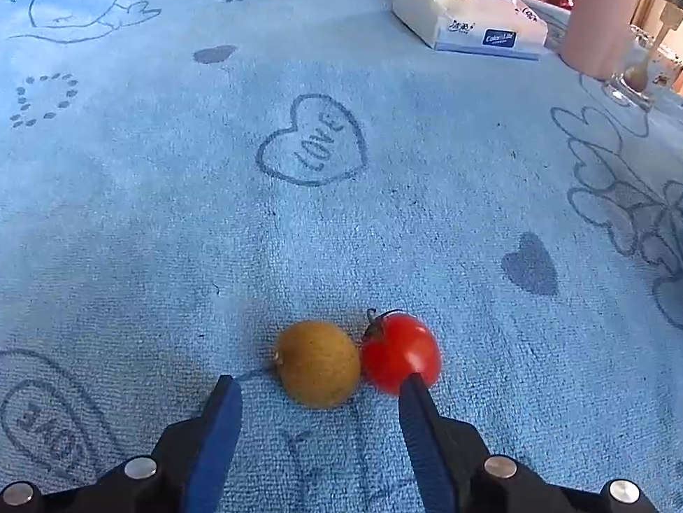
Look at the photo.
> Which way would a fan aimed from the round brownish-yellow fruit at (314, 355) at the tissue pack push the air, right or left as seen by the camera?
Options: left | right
right
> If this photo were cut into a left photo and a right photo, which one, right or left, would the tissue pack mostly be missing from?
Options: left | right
left
